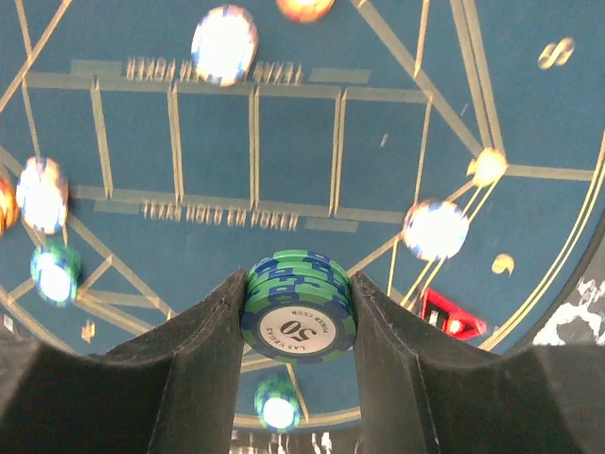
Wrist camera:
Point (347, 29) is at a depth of 24.5 centimeters.
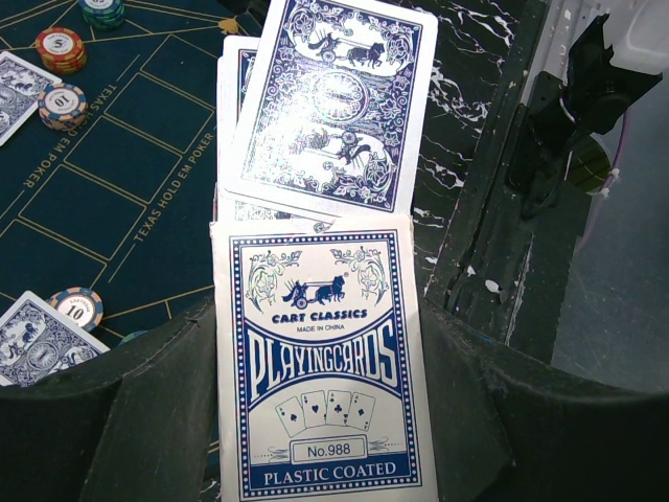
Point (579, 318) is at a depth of 45.9 centimeters.
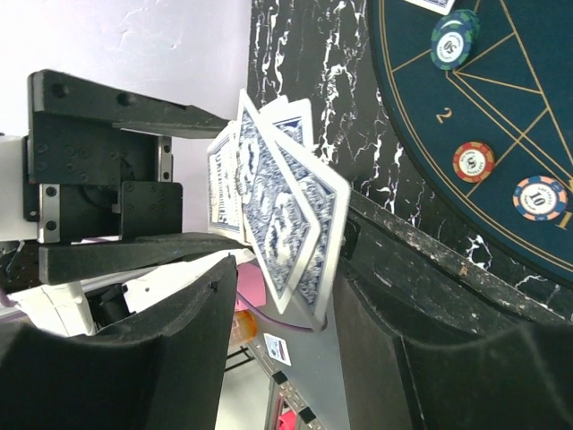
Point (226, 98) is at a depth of 73.6 centimeters.
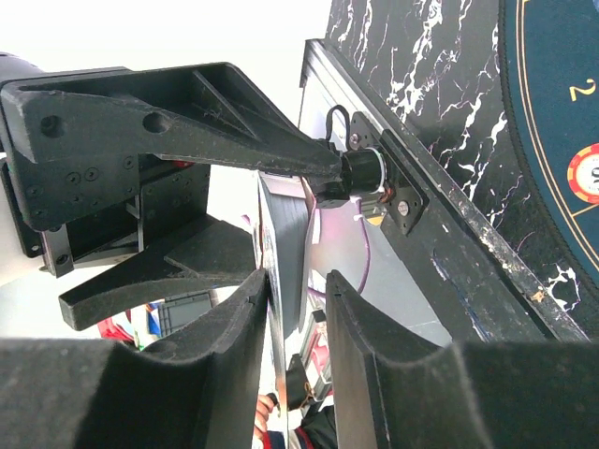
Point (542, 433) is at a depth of 2.9 centimeters.
